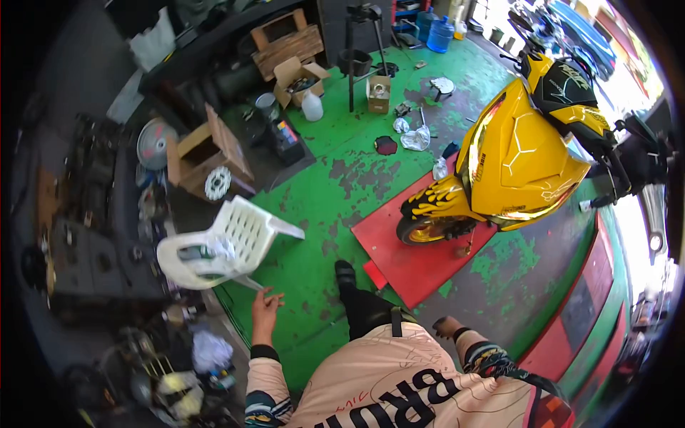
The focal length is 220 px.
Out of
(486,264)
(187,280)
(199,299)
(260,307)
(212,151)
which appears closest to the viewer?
(260,307)

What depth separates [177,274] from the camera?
0.604 meters

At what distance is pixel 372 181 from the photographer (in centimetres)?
148.4

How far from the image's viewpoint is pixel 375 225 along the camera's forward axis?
124.6cm

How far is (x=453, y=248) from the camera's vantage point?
1160mm

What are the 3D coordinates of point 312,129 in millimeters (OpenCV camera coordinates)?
(-273, -623, 1650)

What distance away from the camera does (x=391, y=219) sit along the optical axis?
1242mm

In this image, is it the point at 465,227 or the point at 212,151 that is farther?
the point at 212,151

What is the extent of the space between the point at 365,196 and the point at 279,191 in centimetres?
62.0

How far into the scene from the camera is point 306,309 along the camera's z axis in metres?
1.236

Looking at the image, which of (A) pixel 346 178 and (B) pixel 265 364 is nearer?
(B) pixel 265 364

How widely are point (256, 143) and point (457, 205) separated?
152.9cm

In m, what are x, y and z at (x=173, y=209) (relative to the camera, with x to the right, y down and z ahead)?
(-1.504, 0.011, 1.466)

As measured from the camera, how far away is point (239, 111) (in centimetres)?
172.4

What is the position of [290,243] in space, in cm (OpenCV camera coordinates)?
(-38.0, 23.7, 143.2)

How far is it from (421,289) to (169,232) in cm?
183.3

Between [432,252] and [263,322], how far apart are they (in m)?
0.991

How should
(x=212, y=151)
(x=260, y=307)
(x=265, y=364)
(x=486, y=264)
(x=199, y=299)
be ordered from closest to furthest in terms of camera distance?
(x=265, y=364)
(x=260, y=307)
(x=199, y=299)
(x=486, y=264)
(x=212, y=151)

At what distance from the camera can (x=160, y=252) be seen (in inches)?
26.39

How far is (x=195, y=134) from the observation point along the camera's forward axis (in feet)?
3.812

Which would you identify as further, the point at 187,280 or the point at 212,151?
the point at 212,151

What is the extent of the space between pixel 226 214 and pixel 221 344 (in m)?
0.798

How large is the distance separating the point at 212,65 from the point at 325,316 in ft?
6.893
